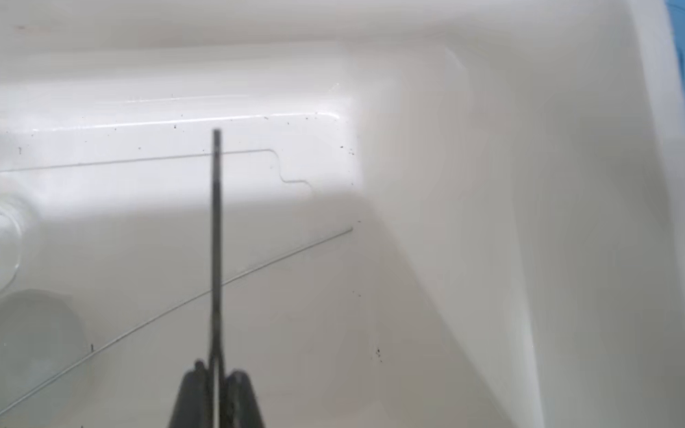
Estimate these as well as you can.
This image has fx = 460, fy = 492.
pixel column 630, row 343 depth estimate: 18 centimetres
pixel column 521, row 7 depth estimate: 17 centimetres
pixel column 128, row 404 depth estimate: 26 centimetres
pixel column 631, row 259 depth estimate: 17 centimetres
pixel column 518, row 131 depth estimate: 20 centimetres
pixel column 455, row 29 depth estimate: 19 centimetres
